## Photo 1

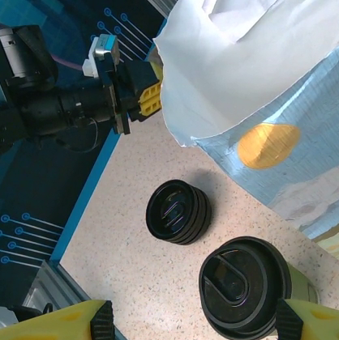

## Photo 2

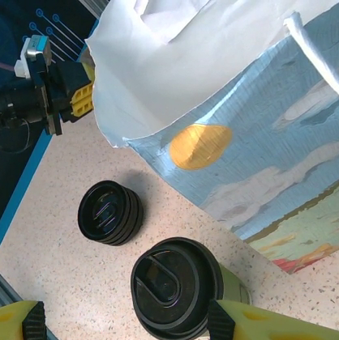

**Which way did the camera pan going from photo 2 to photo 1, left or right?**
left

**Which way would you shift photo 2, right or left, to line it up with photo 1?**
right

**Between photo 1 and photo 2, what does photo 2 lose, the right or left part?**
left

